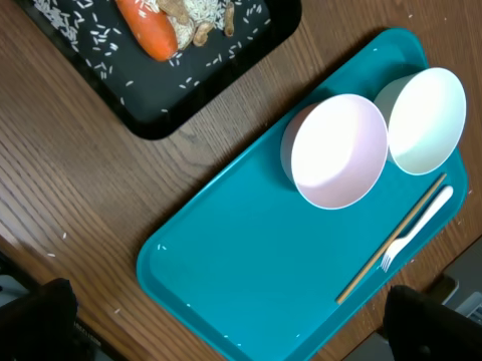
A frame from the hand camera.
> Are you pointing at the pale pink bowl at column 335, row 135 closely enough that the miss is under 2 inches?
no
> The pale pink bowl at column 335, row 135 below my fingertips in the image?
no
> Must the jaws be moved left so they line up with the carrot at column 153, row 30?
yes
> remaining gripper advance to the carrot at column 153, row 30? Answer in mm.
approx. 212 millimetres
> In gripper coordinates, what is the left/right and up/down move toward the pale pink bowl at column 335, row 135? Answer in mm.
right by 118 millimetres, down by 43 millimetres
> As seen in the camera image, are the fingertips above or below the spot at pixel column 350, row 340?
above
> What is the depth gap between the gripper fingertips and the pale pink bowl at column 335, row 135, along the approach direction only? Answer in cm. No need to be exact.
approx. 28 centimetres
